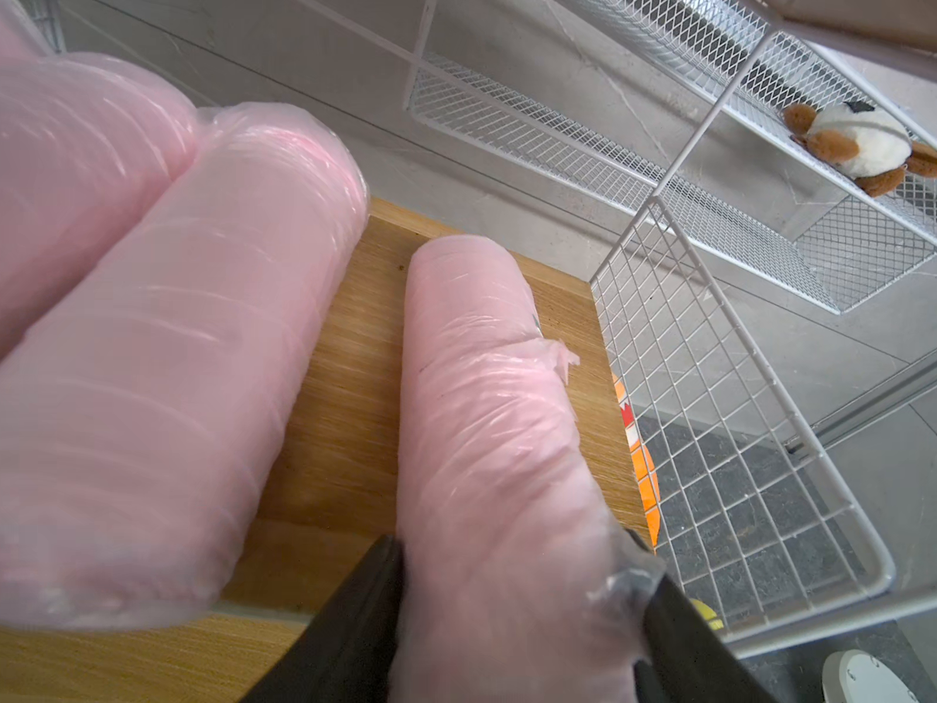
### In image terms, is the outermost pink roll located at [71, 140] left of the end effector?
Yes.

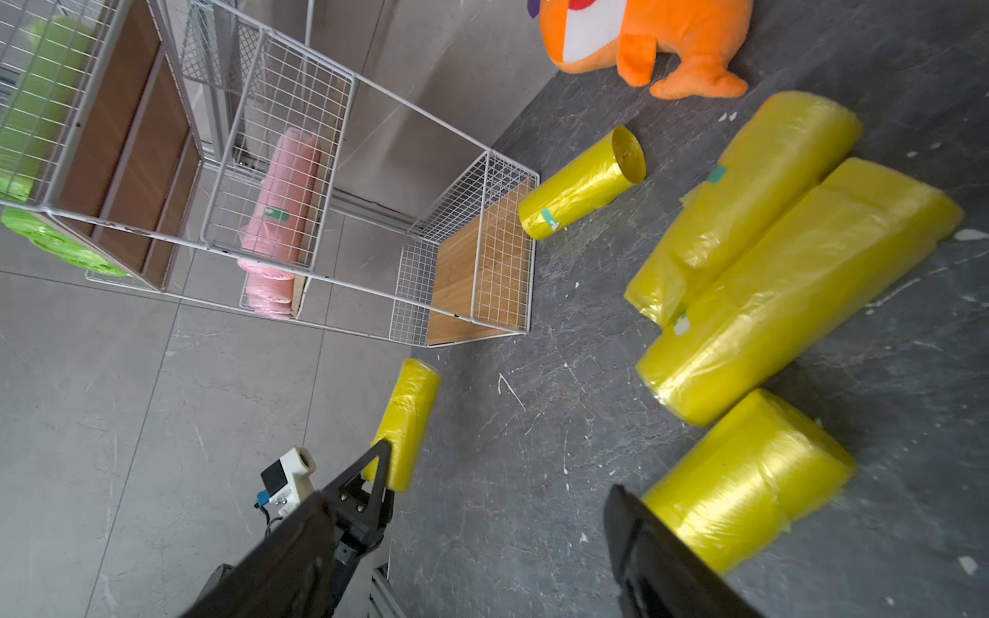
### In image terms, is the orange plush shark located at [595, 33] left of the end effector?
No.

